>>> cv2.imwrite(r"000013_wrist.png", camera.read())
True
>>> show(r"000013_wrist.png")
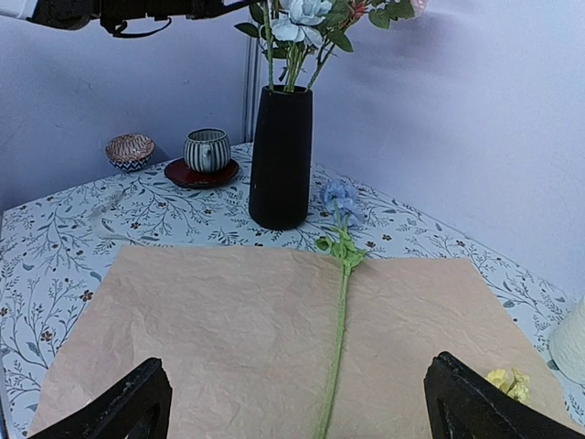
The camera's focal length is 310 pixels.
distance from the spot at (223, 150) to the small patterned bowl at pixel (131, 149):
24.8 cm
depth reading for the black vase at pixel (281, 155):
42.9 cm
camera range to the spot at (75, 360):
23.9 cm
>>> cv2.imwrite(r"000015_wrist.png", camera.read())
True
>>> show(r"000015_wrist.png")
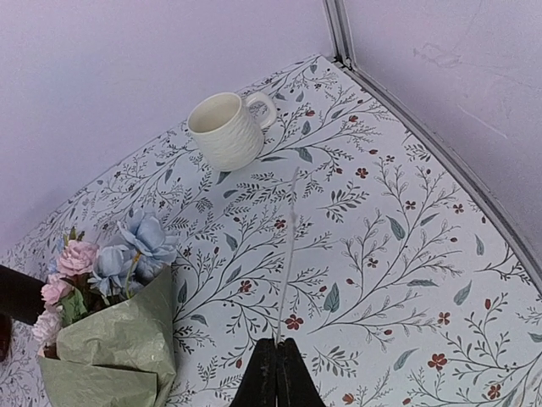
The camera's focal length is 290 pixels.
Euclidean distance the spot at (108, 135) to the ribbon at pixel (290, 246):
43.9 cm
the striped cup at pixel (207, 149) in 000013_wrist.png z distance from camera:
56.6 cm
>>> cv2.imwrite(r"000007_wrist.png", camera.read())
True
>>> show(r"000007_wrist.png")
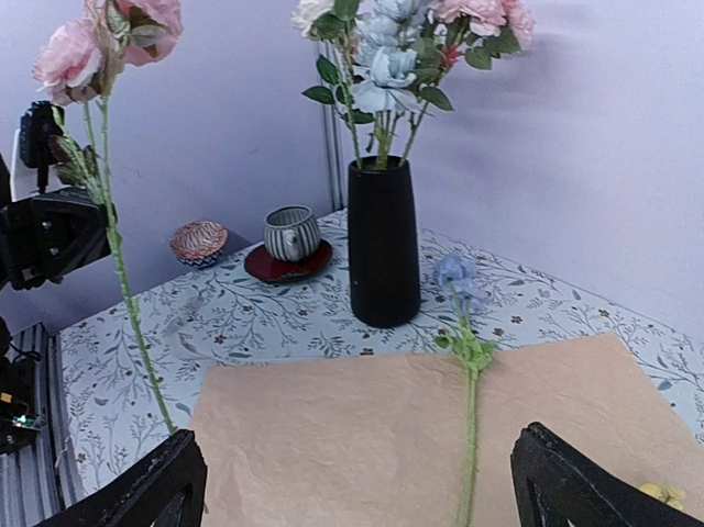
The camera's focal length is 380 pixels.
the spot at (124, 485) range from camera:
6.1 cm
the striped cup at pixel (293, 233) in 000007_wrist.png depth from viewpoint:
60.2 cm
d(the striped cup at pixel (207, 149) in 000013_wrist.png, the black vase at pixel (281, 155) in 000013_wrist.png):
20.4 cm
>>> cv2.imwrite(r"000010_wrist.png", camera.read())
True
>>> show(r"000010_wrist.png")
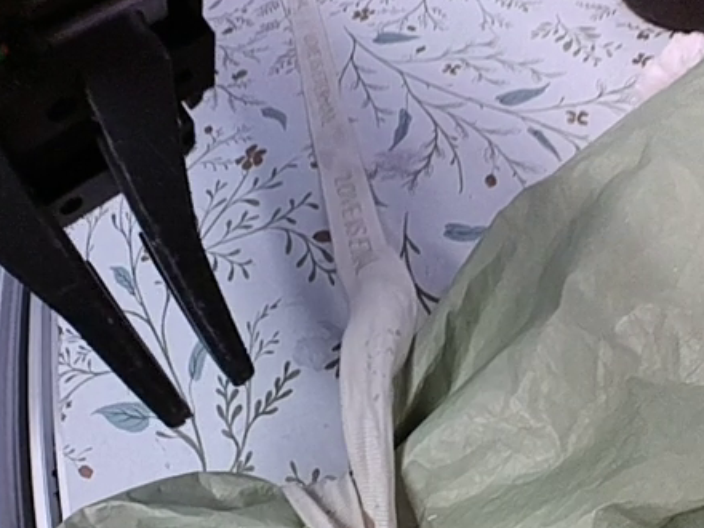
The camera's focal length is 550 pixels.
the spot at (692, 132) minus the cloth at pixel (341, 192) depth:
-15.2 cm
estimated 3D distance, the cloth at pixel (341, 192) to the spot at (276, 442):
12.9 cm
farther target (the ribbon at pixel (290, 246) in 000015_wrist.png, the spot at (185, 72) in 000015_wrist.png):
the spot at (185, 72) in 000015_wrist.png
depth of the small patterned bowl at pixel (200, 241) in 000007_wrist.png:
71.2 cm
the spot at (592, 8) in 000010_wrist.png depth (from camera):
33.5 cm
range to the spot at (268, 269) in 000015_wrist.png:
34.1 cm
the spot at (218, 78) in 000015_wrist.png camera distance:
52.3 cm
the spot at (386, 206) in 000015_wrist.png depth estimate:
33.3 cm
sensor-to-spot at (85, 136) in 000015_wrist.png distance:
49.5 cm
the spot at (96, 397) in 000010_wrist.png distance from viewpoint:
23.2 cm
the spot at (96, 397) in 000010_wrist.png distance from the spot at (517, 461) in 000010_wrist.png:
20.2 cm
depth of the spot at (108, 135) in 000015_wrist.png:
51.7 cm
